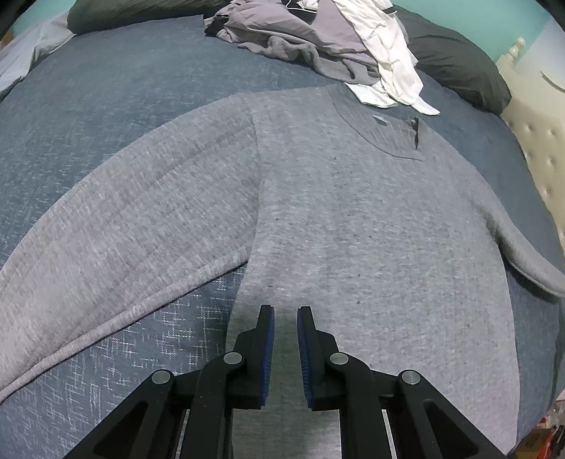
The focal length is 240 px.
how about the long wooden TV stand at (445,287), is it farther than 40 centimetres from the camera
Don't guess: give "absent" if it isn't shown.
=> absent
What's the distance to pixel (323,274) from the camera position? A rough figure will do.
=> The camera is 20 centimetres from pixel (323,274).
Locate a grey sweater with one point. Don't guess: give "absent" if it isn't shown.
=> (341,218)
